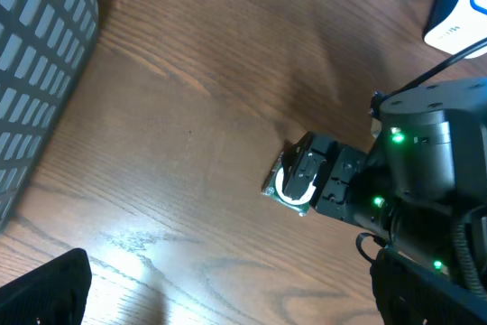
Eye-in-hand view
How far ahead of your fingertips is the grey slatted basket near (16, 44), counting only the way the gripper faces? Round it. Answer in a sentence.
The approach depth from the fingertips to the grey slatted basket near (16, 44) is about 16 cm.
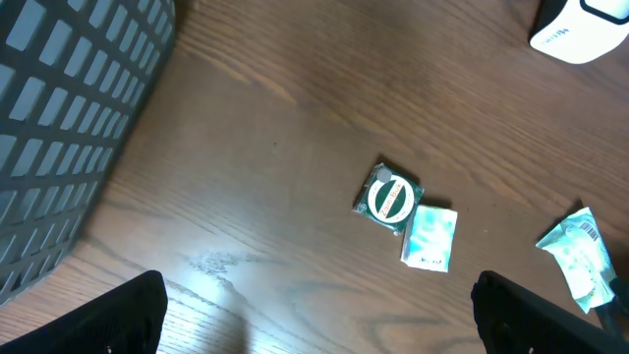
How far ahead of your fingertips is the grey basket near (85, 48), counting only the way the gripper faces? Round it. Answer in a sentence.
The approach depth from the fingertips to the grey basket near (85, 48) is about 16 cm.
